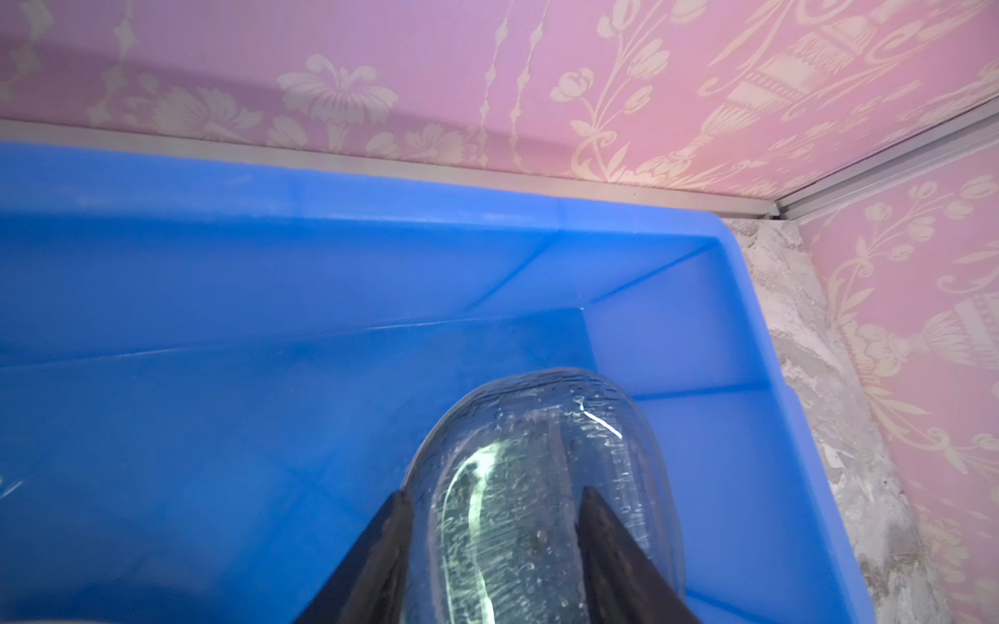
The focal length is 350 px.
sideways move to the blue plastic bin at pixel x=227, y=423 ... Left 10 centimetres.
the blue plastic bin at pixel x=227, y=423 approach depth from fingertips ... 4 centimetres.
